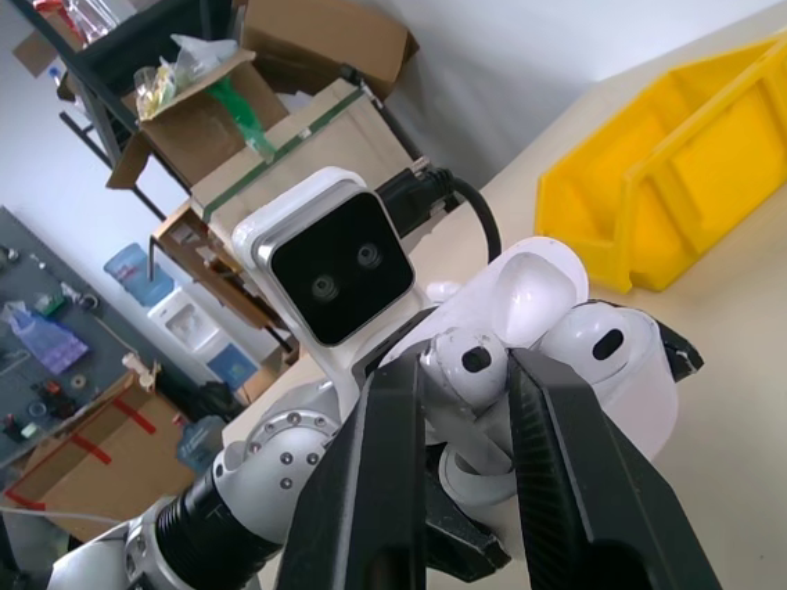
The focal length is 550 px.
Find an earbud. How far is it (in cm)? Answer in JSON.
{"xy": [589, 341], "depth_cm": 10.2}
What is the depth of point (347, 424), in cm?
7.4
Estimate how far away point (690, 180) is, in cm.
30.6
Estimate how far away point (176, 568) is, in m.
0.25
